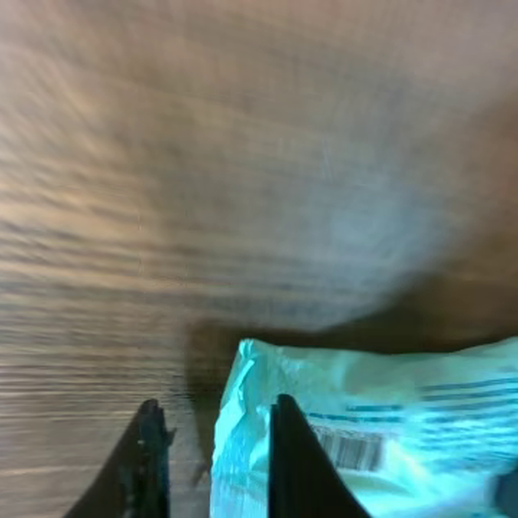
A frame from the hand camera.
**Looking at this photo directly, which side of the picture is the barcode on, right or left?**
Right.

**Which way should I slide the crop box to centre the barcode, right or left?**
Right.

